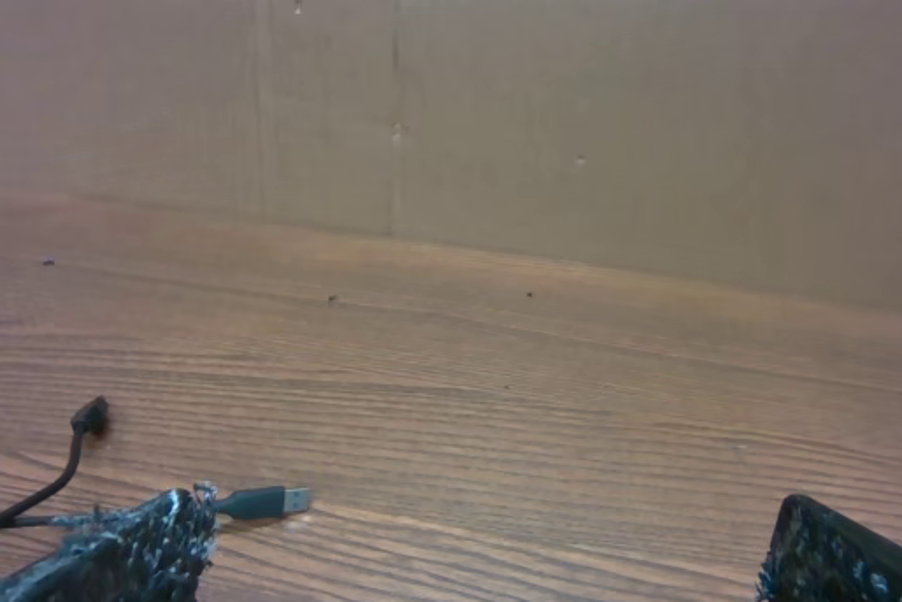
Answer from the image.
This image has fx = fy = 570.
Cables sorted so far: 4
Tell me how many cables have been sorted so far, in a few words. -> 4 cables
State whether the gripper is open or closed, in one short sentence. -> The gripper is open.
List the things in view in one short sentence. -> In view are a dark USB cable, a wood-grain surface, a plain brownish panel and two worn black gripper fingers.
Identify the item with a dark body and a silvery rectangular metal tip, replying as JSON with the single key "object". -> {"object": "USB plug"}
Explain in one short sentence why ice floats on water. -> Ice floats because it is less dense than liquid water.
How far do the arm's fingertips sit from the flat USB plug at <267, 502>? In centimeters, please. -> 25.0 centimetres
